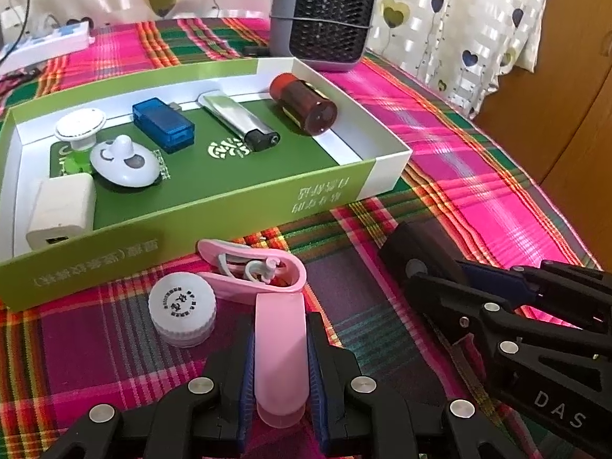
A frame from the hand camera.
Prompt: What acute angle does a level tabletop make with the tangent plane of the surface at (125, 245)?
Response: 90 deg

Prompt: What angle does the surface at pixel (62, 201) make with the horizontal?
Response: 3 deg

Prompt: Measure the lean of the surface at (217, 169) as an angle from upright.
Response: 88 deg

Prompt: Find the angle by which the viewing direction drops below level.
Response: 47 deg

